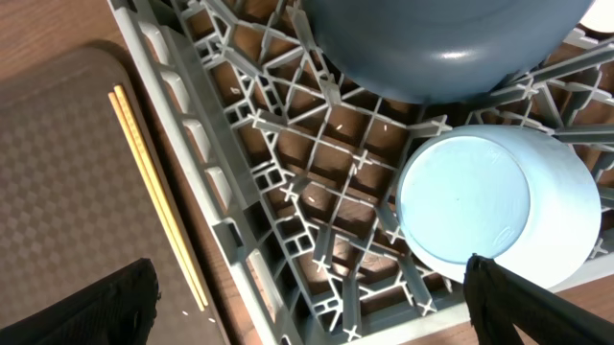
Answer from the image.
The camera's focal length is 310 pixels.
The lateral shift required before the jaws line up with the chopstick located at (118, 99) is 18.9cm to the left.
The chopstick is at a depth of 31.2cm.
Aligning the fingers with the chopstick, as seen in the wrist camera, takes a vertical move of 0.8cm up.
